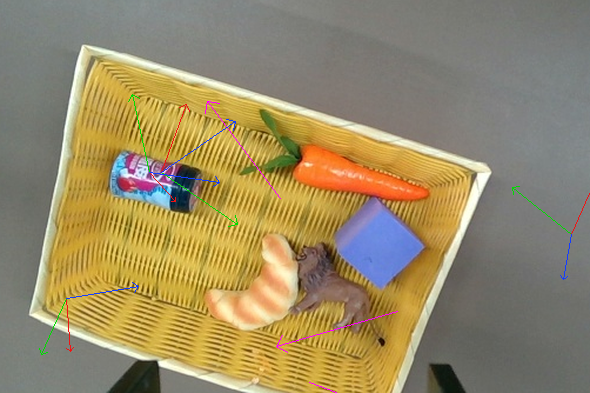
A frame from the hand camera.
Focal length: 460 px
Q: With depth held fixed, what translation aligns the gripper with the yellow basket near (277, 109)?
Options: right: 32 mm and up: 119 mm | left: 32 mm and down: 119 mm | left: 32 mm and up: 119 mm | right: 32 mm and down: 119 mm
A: left: 32 mm and up: 119 mm
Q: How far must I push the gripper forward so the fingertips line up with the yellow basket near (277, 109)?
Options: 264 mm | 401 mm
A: 264 mm
